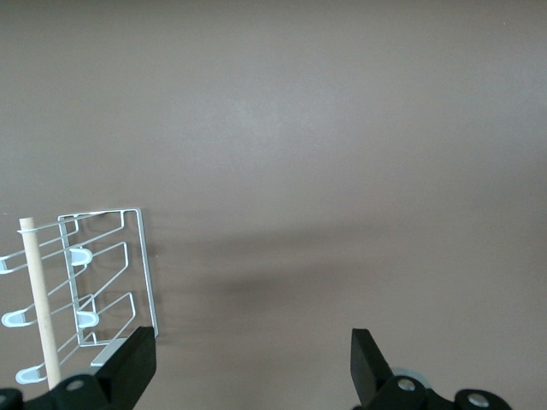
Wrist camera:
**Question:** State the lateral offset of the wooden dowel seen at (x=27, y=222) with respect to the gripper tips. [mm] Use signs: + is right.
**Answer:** -274

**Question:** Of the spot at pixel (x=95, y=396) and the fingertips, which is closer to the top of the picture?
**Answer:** the fingertips

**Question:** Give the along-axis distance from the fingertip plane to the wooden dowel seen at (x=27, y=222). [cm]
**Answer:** 21.3

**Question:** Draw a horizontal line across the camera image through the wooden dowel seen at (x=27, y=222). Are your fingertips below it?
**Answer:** yes

